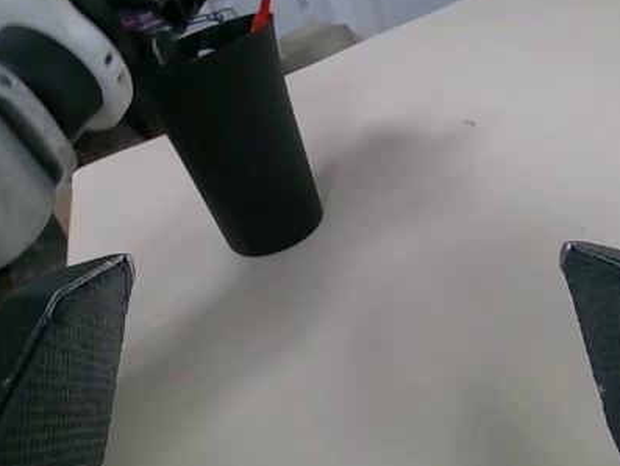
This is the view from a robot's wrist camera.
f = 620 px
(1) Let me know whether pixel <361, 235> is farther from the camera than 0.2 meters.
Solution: yes
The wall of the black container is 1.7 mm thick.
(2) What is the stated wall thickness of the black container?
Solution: 1.7 mm
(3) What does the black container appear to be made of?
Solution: Apparently plastic.
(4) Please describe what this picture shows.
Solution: A black cup holding a red item stands on a white tabletop, with gripper fingers at the left and right edges and part of a white and black machine at the upper left.
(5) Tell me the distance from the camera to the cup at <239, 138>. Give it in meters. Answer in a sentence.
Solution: The cup at <239, 138> has a depth from the camera of 0.308 meters.
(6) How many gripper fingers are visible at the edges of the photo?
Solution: Two gripper fingers are visible.
